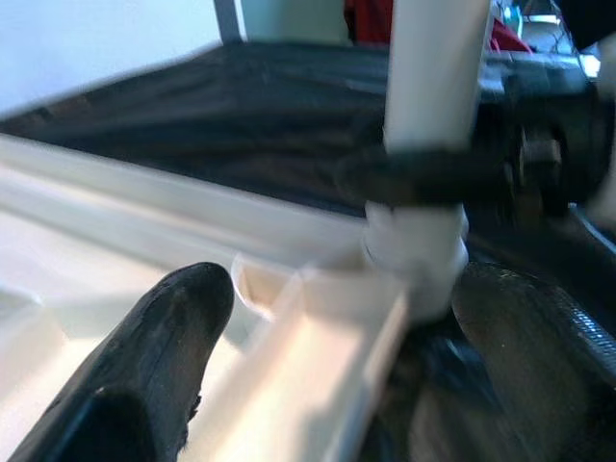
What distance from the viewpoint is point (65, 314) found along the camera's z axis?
0.685 ft

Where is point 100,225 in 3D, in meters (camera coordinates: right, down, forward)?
(-0.143, -0.006, 0.266)

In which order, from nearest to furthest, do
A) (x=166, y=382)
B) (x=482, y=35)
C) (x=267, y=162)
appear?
1. (x=166, y=382)
2. (x=482, y=35)
3. (x=267, y=162)

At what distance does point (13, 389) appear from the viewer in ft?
0.60

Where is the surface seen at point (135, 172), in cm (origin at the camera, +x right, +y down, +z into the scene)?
(-12.8, -4.5, 28.4)

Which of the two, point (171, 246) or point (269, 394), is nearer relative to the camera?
point (269, 394)

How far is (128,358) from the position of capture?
0.06 metres

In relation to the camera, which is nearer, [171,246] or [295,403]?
[295,403]

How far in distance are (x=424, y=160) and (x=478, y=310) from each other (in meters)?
0.08

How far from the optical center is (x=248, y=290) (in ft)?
0.69

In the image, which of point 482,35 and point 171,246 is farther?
point 171,246

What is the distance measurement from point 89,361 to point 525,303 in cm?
7.7

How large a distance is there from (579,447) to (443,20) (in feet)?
0.45

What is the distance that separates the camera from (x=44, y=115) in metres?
0.52

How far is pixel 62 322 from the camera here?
0.683ft

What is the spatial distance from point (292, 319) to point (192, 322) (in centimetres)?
11.6

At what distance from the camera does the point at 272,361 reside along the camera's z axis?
0.590 feet

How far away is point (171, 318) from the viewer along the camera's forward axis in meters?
0.07

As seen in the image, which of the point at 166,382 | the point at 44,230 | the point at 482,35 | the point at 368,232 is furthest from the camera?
the point at 44,230

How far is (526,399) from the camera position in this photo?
0.07m

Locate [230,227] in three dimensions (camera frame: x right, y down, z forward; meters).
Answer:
(-0.053, -0.004, 0.261)

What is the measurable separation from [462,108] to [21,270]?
0.27 meters

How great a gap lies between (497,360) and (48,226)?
0.30 metres
